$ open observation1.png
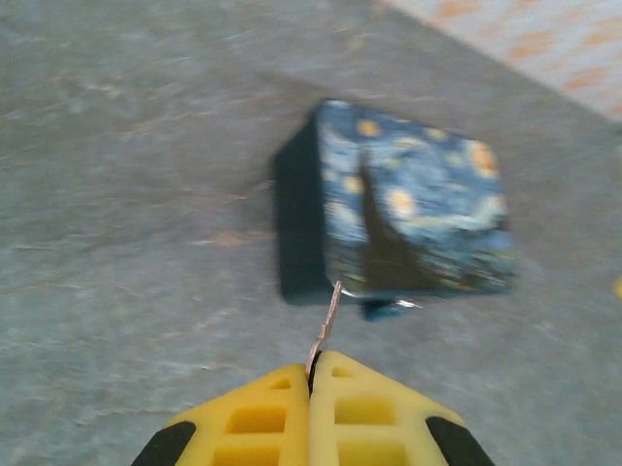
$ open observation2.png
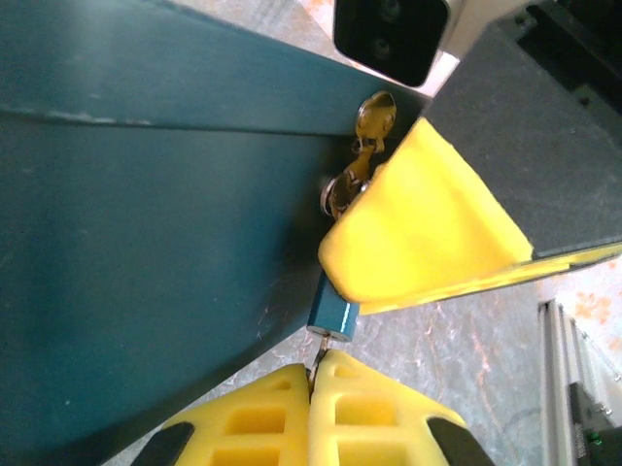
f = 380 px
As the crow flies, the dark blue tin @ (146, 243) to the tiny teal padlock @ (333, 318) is four centimetres.
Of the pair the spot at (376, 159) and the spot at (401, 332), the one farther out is the spot at (401, 332).
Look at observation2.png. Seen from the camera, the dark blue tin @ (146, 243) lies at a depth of five centimetres.
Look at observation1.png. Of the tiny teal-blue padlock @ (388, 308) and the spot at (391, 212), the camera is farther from the tiny teal-blue padlock @ (388, 308).
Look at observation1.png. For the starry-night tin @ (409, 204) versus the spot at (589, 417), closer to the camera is the starry-night tin @ (409, 204).
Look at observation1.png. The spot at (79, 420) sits twenty centimetres from the camera.
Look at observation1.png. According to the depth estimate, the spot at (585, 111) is sixty-five centimetres from the camera.
